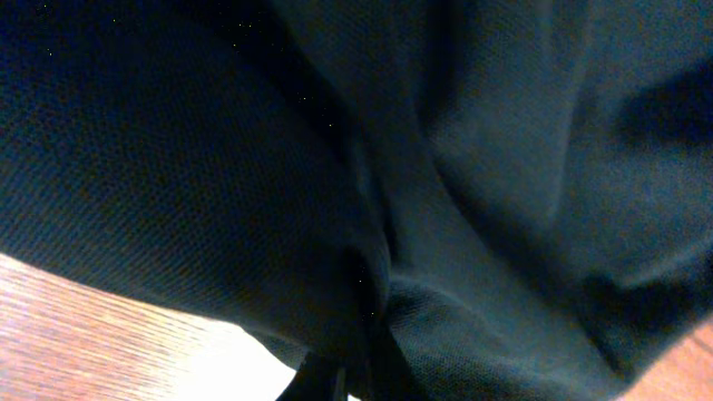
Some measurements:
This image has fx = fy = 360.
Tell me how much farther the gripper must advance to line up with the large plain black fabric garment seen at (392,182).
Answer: About 1.2 inches, forward only.
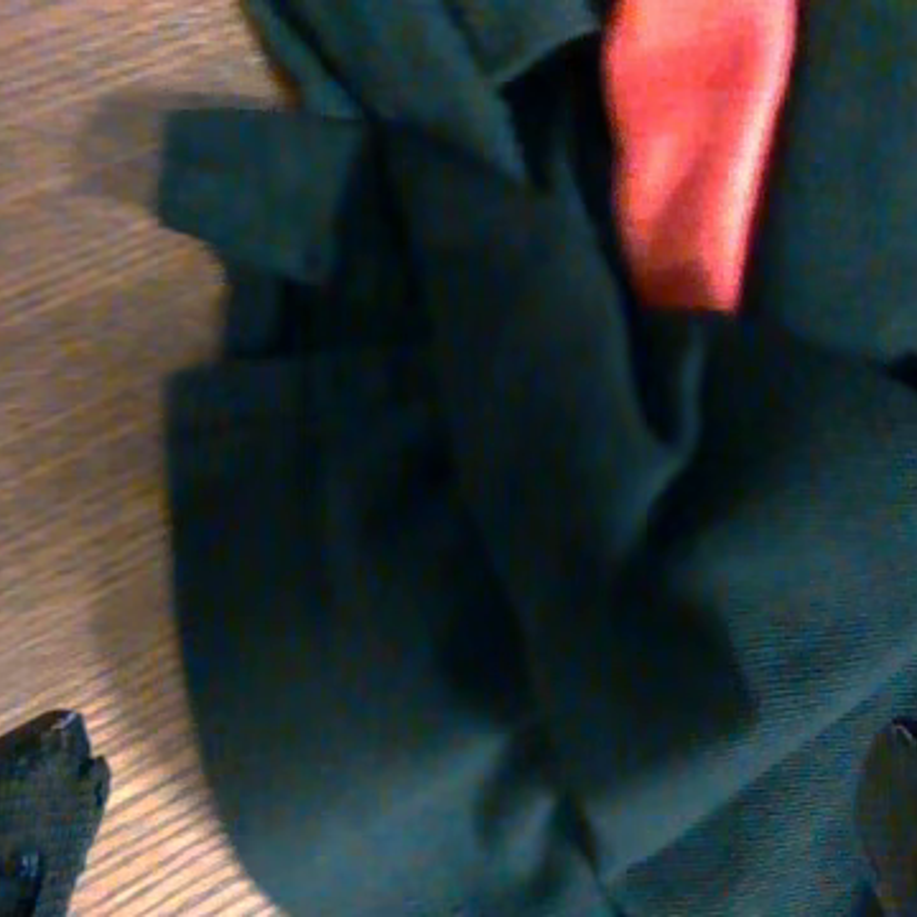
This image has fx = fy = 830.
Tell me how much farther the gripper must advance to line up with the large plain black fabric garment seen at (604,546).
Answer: About 0.8 inches, forward only.
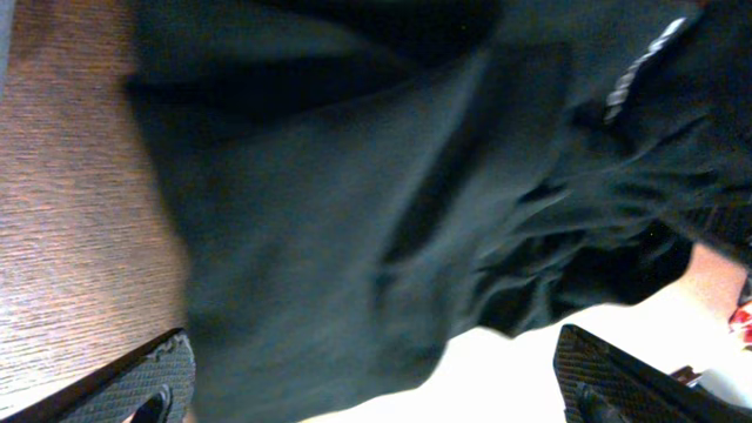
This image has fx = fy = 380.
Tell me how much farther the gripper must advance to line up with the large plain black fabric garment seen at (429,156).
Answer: About 4.1 inches, forward only.
